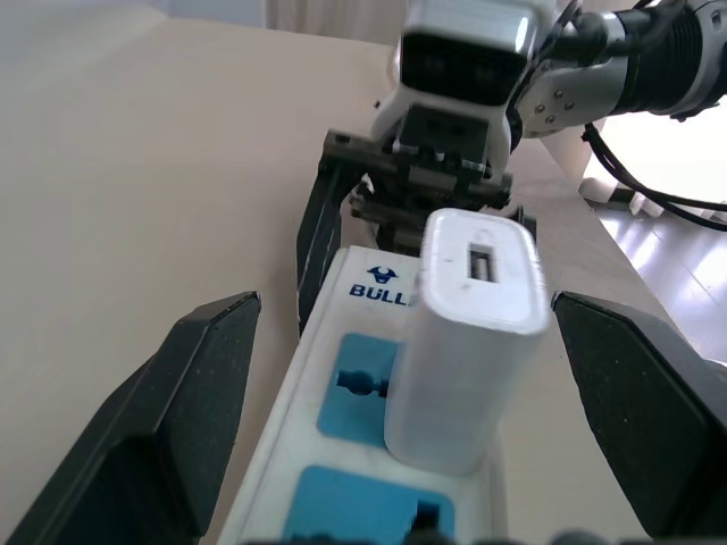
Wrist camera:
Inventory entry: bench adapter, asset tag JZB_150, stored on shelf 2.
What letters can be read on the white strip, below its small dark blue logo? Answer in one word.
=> BULL
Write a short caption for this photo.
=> Robot gripper handling a white charger over a power strip
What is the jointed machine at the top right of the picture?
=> A robot arm with a gripper
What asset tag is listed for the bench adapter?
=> JZB_150
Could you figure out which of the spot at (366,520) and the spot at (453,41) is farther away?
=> The spot at (453,41).
